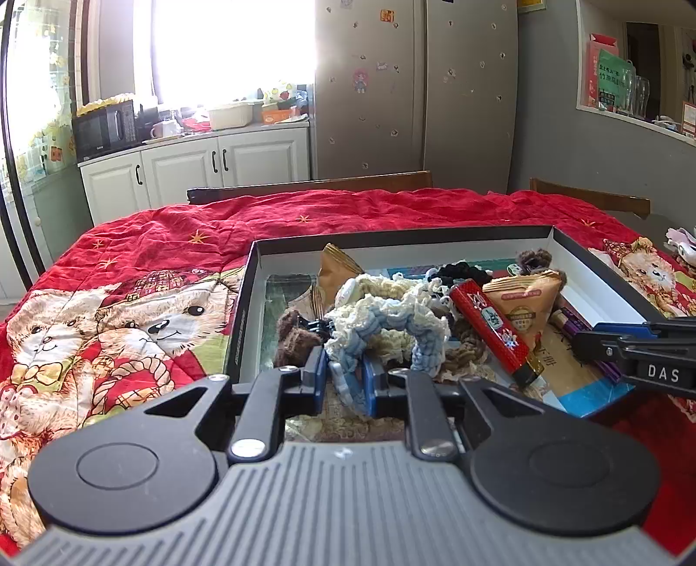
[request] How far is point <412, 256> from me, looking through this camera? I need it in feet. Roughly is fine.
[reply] 1
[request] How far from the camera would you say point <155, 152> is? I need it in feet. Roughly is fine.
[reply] 5
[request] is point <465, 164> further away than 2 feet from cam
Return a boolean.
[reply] True
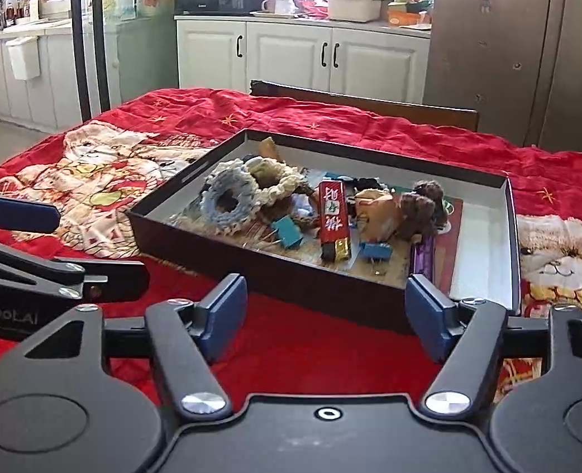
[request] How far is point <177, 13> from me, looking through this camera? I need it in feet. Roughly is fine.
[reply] 6
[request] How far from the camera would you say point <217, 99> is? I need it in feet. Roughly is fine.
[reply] 2
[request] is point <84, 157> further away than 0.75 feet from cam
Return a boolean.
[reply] True
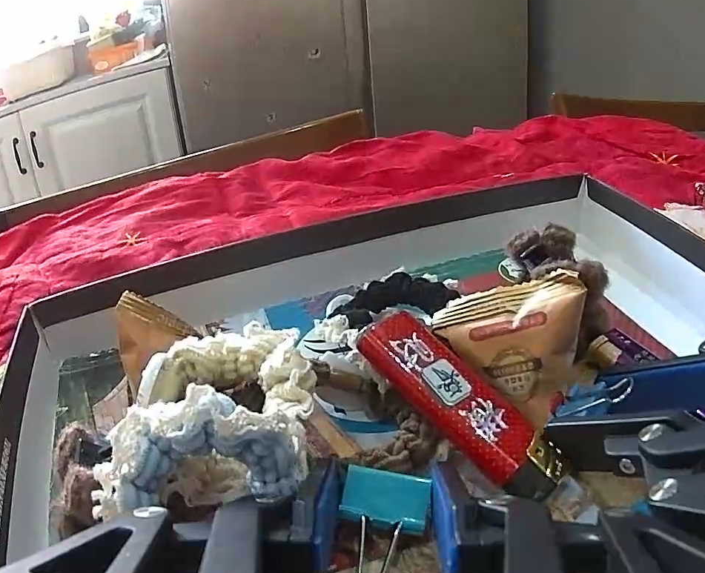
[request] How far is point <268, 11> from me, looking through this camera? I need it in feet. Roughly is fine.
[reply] 4
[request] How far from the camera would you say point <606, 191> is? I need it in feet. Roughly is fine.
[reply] 1
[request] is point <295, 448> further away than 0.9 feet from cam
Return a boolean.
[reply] False
